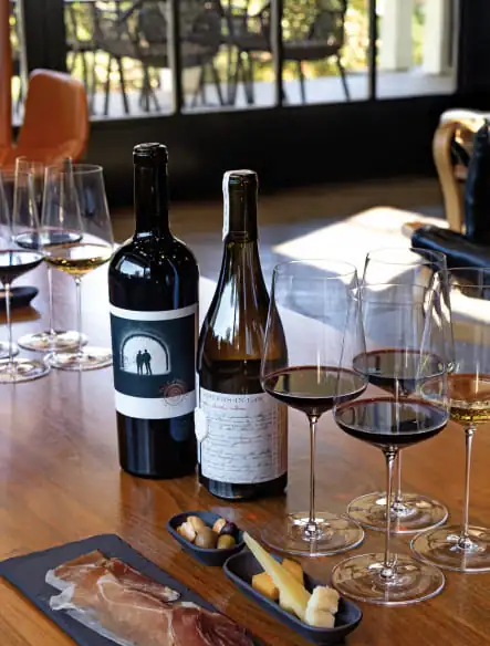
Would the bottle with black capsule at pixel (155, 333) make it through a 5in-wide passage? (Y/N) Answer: Y
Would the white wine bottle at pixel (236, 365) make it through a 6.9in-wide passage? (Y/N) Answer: Y
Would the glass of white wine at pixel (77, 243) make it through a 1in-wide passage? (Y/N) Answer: N
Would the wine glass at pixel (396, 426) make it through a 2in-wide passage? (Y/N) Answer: N
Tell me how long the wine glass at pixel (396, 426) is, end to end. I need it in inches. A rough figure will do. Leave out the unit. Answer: 10
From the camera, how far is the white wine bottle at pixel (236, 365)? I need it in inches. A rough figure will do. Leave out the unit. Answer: 62
